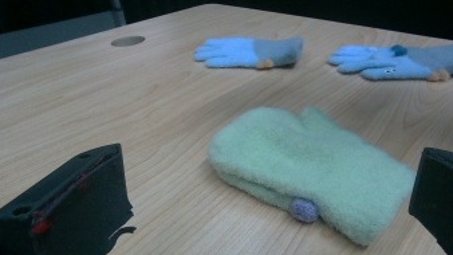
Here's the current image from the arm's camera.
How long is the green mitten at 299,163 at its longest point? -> It comes to about 10 centimetres.
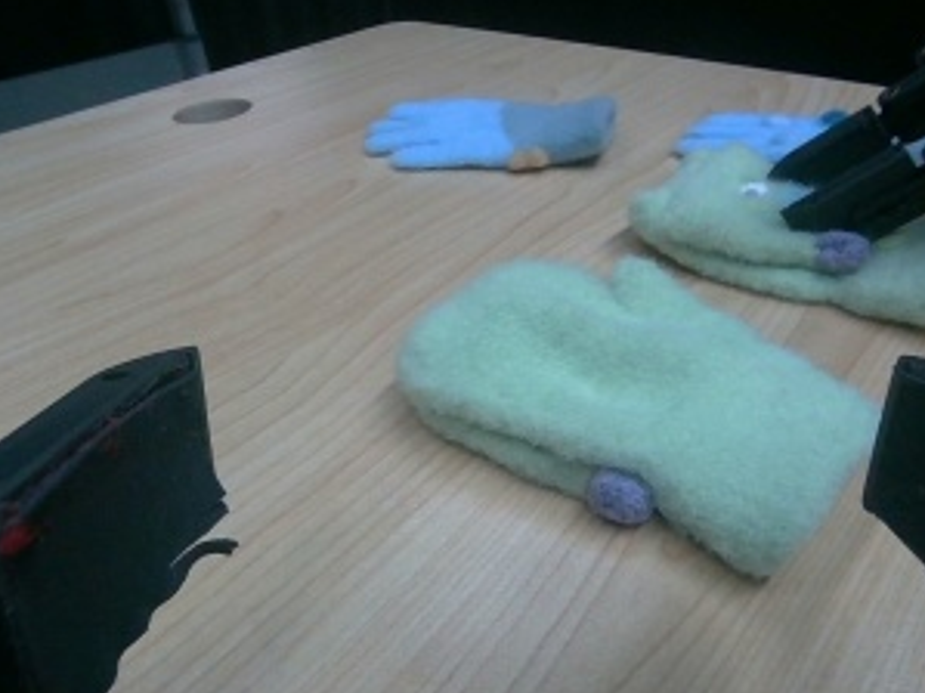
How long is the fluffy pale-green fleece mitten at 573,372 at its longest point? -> It comes to about 11 centimetres.
